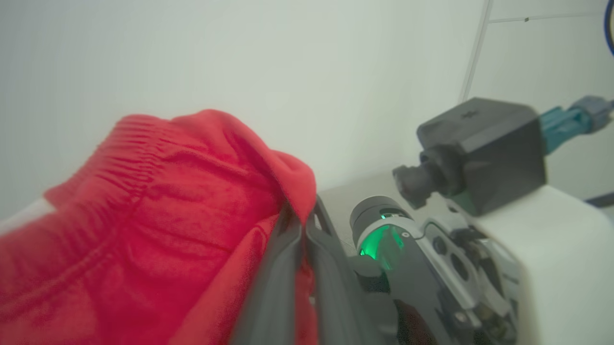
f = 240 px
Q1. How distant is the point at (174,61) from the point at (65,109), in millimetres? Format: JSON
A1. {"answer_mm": 224}

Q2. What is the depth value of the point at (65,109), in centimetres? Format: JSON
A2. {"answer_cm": 40.3}

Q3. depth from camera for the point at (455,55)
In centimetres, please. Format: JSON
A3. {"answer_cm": 126.8}

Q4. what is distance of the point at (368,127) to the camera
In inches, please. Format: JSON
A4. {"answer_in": 39.3}

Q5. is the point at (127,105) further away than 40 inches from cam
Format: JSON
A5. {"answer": false}

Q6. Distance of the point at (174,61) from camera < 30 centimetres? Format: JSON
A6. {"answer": false}

